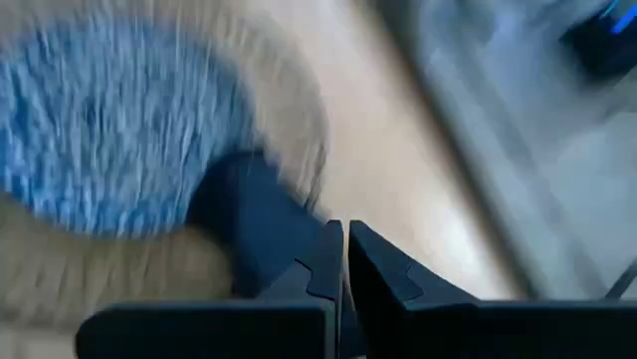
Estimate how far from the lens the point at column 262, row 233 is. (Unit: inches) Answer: 10.5 in.
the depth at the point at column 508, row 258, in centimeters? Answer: 44.0 cm.
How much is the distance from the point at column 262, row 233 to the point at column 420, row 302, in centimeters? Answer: 22.1 cm.
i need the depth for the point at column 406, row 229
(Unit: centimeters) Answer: 38.8 cm.
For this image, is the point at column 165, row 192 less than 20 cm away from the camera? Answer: No.
